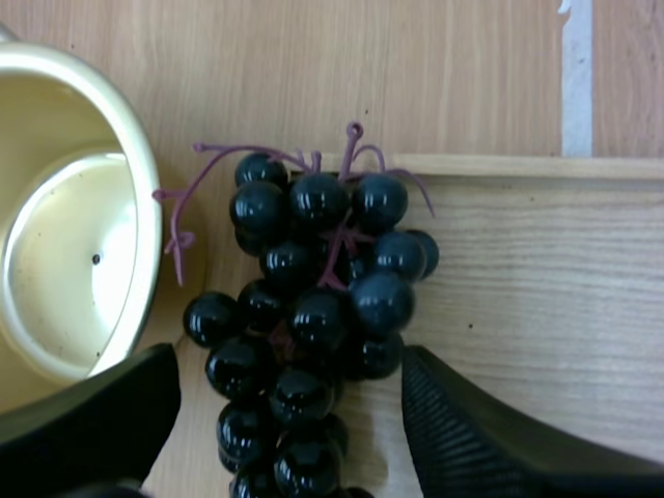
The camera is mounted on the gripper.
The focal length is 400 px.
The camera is 18.6 centimeters above the table.
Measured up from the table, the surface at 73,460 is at 12.2 centimeters.
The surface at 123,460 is 10.6 centimeters above the table.
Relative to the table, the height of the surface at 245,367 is 6.4 centimeters.
